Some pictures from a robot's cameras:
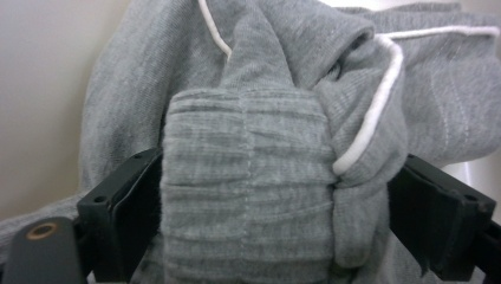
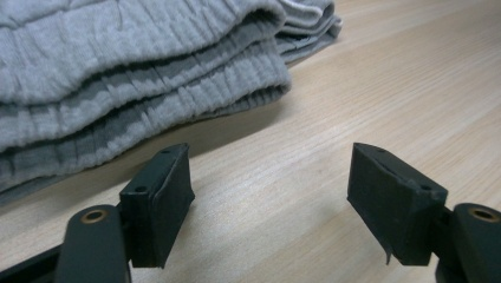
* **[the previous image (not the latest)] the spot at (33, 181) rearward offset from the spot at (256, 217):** 7.0 cm
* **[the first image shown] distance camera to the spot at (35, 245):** 5.8 cm
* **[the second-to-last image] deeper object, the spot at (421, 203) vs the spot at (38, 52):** the spot at (38, 52)
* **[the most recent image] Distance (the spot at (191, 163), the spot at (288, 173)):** 4.6 cm
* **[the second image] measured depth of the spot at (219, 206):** 10.9 cm
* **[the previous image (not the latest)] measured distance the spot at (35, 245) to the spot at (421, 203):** 9.7 cm
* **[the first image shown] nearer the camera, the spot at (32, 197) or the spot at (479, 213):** the spot at (479, 213)
